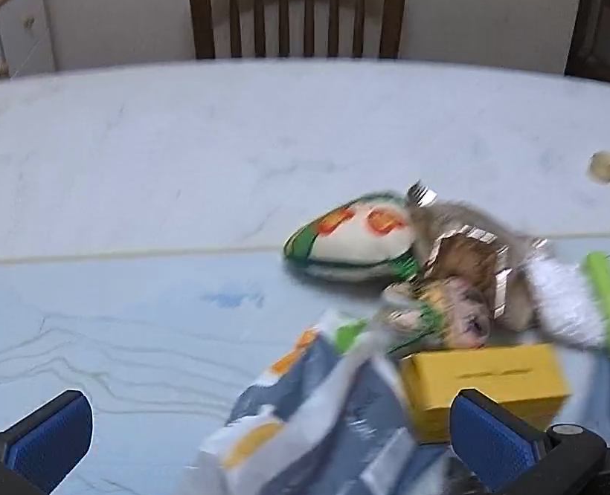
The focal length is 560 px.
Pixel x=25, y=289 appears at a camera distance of 300 mm.
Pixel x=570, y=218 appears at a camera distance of 383 mm.
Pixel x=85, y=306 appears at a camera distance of 293 mm.
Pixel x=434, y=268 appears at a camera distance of 282 mm.
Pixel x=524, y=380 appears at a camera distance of 233 mm.
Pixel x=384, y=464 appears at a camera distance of 223 mm.
